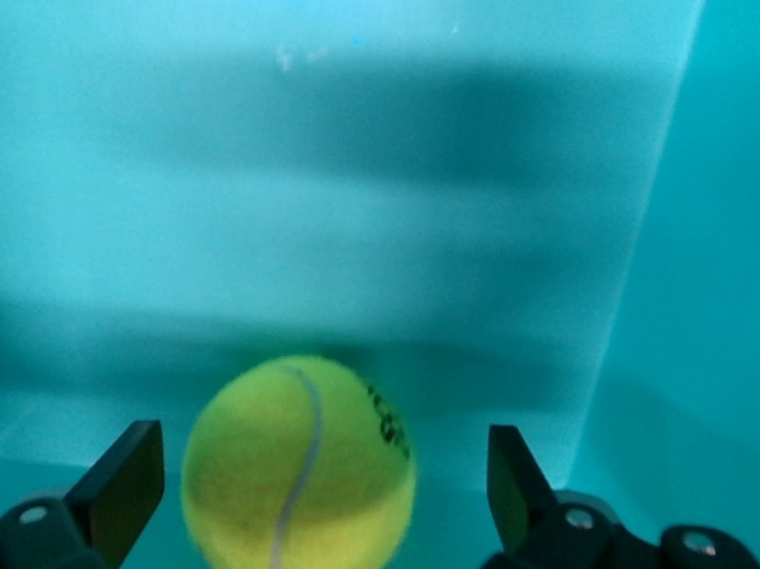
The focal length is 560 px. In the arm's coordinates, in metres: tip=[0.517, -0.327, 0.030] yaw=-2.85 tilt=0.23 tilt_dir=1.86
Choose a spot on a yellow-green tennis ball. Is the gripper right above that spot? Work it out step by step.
Yellow-green tennis ball: pixel (298, 469)
Going straight down, the gripper lands at: (330, 438)
Error right in the image ≈ -0.006 m
Error up in the image ≈ 0.007 m (as if seen from straight overhead; perspective puts the point's pixel below the landing spot)
Image right, in the arm's axes = (cos(yaw), sin(yaw)) = (cos(-2.85), sin(-2.85)) = (-0.958, -0.287)
Image up, in the arm's axes = (-sin(yaw), cos(yaw)) = (0.287, -0.958)
Move = error right · image right + error up · image up = -0.006 · (-0.958, -0.287) + 0.007 · (0.287, -0.958) = (0.008, -0.005) m
Target = tip + move = (0.517, -0.327) + (0.008, -0.005) = (0.525, -0.332) m
Length of the move = √(0.008² + (-0.005)²) = 0.009 m
Lined up (within 0.02 m)? 0.009 < 0.02, so yes
